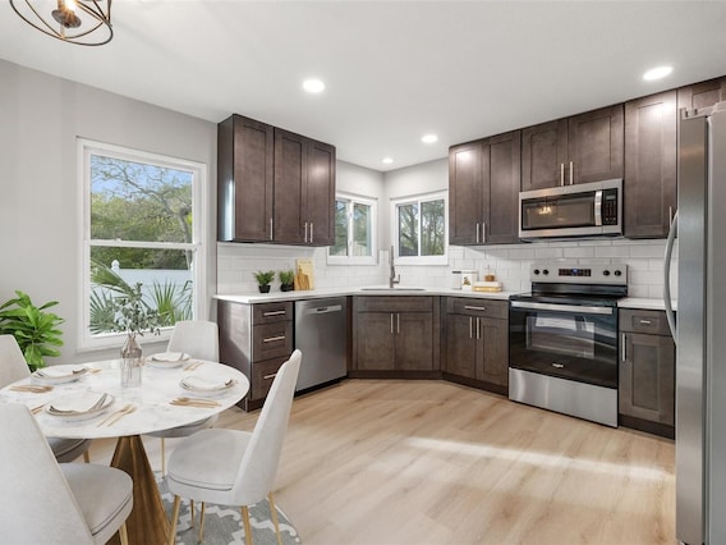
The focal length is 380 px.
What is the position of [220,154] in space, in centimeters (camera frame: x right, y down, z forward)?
(-134, -111, 356)

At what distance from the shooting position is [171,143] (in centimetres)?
330

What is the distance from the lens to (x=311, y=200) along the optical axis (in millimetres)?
4020

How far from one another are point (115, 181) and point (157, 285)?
903mm

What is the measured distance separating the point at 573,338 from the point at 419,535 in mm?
2077

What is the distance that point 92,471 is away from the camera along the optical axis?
141 centimetres

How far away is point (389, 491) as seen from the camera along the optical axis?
2.05 m

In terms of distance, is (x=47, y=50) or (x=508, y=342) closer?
(x=47, y=50)

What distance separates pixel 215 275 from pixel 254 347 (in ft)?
2.87

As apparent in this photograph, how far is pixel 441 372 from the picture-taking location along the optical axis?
13.2ft

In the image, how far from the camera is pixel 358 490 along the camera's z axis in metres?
2.06

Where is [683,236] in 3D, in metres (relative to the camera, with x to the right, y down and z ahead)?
(1.35, -0.15, 1.57)

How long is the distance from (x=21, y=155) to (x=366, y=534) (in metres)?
3.17

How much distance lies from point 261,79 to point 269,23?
66 centimetres

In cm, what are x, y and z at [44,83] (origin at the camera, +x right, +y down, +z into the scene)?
(-223, -132, 267)

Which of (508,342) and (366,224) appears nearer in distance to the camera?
(508,342)

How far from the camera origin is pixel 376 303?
4.03 metres

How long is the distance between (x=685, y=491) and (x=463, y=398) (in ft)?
6.53

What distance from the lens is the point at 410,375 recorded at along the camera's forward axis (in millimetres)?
4056

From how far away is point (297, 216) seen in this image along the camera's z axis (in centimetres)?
387

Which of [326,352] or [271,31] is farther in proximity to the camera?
[326,352]

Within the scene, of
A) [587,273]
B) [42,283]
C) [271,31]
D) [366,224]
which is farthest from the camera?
[366,224]

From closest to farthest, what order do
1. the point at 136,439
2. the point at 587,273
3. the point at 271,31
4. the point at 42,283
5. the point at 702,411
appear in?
the point at 702,411 < the point at 136,439 < the point at 271,31 < the point at 42,283 < the point at 587,273
